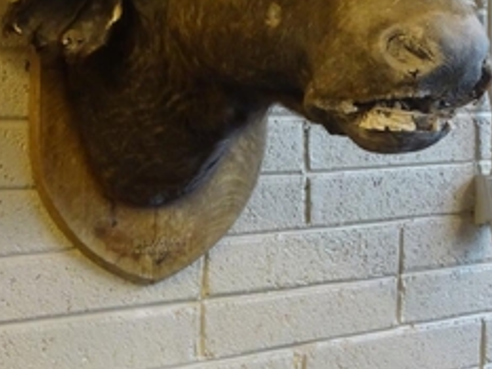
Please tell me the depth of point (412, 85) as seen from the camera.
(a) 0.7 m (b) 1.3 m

b

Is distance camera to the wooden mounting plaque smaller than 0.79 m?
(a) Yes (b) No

b

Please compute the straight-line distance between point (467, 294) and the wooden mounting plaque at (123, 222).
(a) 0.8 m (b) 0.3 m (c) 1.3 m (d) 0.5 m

a

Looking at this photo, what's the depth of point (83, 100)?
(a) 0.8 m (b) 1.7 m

b

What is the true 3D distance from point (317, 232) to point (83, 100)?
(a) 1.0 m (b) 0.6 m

b

